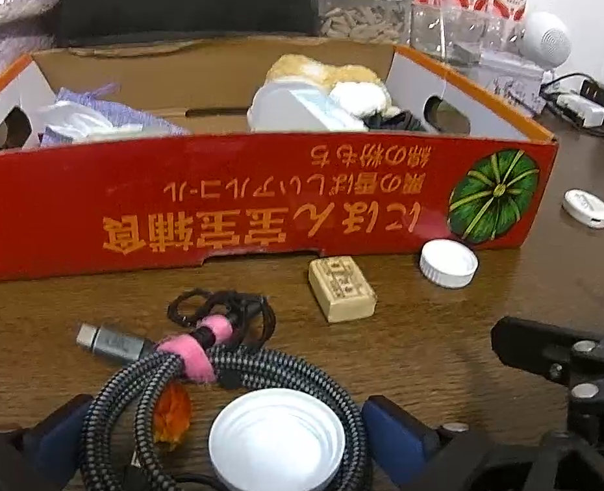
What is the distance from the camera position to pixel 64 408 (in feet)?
0.398

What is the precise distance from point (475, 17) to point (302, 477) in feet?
1.951

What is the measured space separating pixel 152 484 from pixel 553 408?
0.536ft

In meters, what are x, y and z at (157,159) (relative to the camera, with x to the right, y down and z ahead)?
(-0.059, -0.036, 0.193)

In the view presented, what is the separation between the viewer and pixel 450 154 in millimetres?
227

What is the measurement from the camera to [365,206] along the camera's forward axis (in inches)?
9.24

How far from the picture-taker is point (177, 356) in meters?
0.152

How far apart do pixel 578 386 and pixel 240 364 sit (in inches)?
4.26

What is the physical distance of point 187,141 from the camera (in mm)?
192

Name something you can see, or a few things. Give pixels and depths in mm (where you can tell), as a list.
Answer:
- coiled grey braided cable [143, 419]
- white cap [276, 449]: 129 mm

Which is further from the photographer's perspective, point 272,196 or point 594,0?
point 594,0

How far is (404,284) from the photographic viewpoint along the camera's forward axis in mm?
239

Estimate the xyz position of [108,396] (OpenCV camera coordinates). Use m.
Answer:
(-0.058, 0.045, 0.133)

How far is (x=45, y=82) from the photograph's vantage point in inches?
13.94

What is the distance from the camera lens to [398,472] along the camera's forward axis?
11.8cm

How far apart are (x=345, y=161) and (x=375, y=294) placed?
0.060m

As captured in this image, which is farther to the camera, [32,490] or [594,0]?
[594,0]

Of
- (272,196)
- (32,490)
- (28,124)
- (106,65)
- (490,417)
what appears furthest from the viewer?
(106,65)
